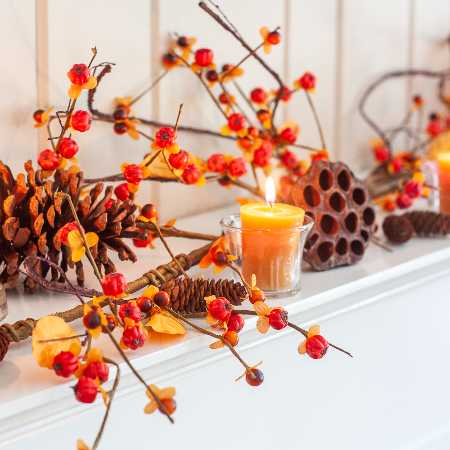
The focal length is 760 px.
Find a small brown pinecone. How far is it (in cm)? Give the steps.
Position in the image: (198, 291)
Edges: (160, 290), (245, 290)
Size in the image = 245 - 160 = 85 px
True size ≈ 4.7 cm
Depth = focal length * true size / size in the image = 760 * 4.7 / 85 = 42.0 cm
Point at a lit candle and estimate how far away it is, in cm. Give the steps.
Position in the image: (270, 244)
Edges: (269, 289), (270, 177)
Size in the image = sqrt((270 - 269)^2 + (289 - 177)^2) = 112 px
True size ≈ 6.7 cm
Depth = focal length * true size / size in the image = 760 * 6.7 / 112 = 45.5 cm
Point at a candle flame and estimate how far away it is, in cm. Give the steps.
Position in the image: (270, 191)
Edges: (269, 176), (271, 207)
Size in the image = sqrt((271 - 269)^2 + (207 - 176)^2) = 31 px
True size ≈ 1.9 cm
Depth = focal length * true size / size in the image = 760 * 1.9 / 31 = 46.6 cm
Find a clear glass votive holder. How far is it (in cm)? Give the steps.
Position in the image: (268, 254)
Edges: (220, 221), (299, 276)
Size in the image = sqrt((299 - 220)^2 + (276 - 221)^2) = 96 px
True size ≈ 5.7 cm
Depth = focal length * true size / size in the image = 760 * 5.7 / 96 = 45.1 cm
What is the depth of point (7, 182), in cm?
43.9
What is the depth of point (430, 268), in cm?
54.9
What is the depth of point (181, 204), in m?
0.618
